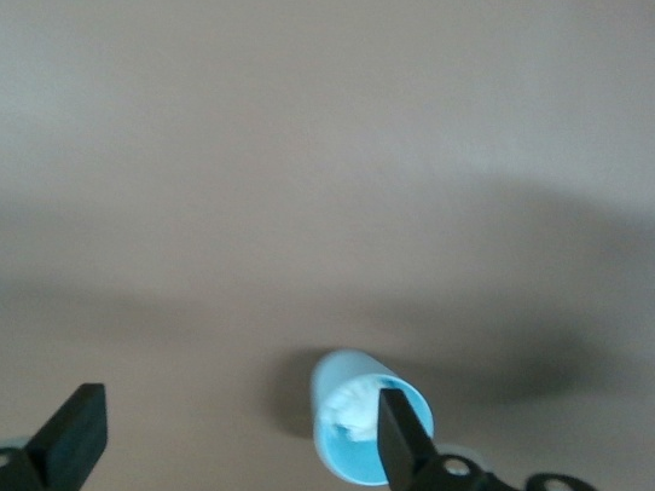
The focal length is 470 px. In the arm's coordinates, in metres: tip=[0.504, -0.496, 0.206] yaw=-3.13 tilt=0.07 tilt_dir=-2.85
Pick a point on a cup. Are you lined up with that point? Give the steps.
Cup: pixel (349, 379)
Going straight down, the gripper lands at: (240, 296)
Gap right in the picture ≈ 0.073 m
Gap up in the picture ≈ -0.047 m
Picture right, in the arm's axes = (cos(yaw), sin(yaw)) = (cos(-3.13), sin(-3.13)) = (-1.000, -0.012)
Picture up, in the arm's axes = (-sin(yaw), cos(yaw)) = (0.012, -1.000)
Move = gap right × picture right + gap up × picture up = 0.073 × (-1.000, -0.012) + (-0.047) × (0.012, -1.000) = (-0.074, 0.046) m
Goal = tip + move = (0.504, -0.496) + (-0.074, 0.046) = (0.430, -0.450) m
Distance to move = √((-0.074)² + 0.046²) = 0.087 m
Lined up (within 0.02 m)? 0.087 ≥ 0.02, so no
